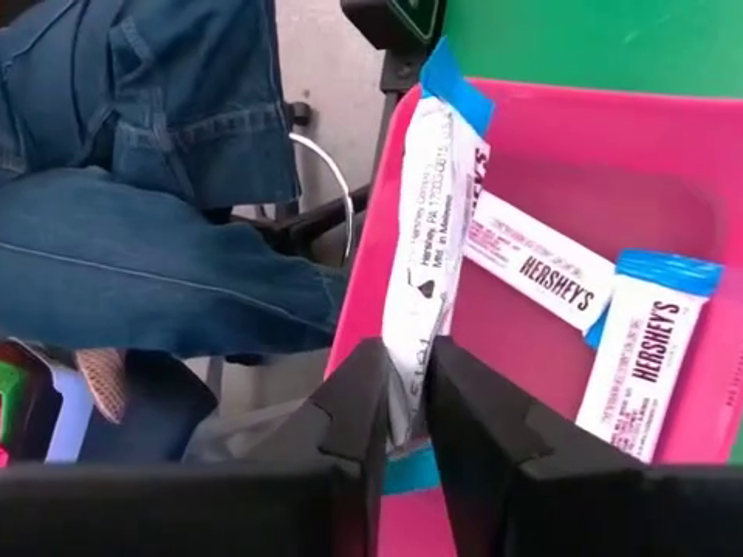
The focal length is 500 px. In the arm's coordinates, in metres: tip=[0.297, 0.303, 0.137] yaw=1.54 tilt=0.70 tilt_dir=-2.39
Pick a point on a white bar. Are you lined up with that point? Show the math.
White bar: pixel (426, 217)
Going straight down, the gripper lands at: (532, 349)
Error right in the image ~ 0.010 m (measured in the arm's xy plane; from this camera angle, the point appears left of the landing spot)
Error up in the image ~ 0.029 m
Image right, in the arm's axes = (cos(yaw), sin(yaw)) = (cos(1.54), sin(1.54)) = (0.031, 1.000)
Image up, in the arm's axes = (-sin(yaw), cos(yaw)) = (-1.000, 0.031)
Move = error right * image right + error up * image up = 0.010 * (0.031, 1.000) + 0.029 * (-1.000, 0.031) = (-0.029, 0.011) m
New position = tip + move = (0.297, 0.303) + (-0.029, 0.011) = (0.268, 0.314) m
Length of the move = sqrt((-0.029)**2 + 0.011**2) = 0.031 m
Lined up (within 0.02 m)? 0.031 >= 0.02, so no
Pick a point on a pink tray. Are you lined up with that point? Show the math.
Pink tray: pixel (732, 170)
Going straight down, the gripper lands at: (532, 349)
Error right in the image ~ 0.073 m
Error up in the image ~ 0.061 m
Image right, in the arm's axes = (cos(yaw), sin(yaw)) = (cos(1.54), sin(1.54)) = (0.031, 1.000)
Image up, in the arm's axes = (-sin(yaw), cos(yaw)) = (-1.000, 0.031)
Move = error right * image right + error up * image up = 0.073 * (0.031, 1.000) + 0.061 * (-1.000, 0.031) = (-0.059, 0.075) m
New position = tip + move = (0.297, 0.303) + (-0.059, 0.075) = (0.238, 0.378) m
Length of the move = sqrt((-0.059)**2 + 0.075**2) = 0.095 m
Lined up (within 0.02 m)? 0.095 >= 0.02, so no
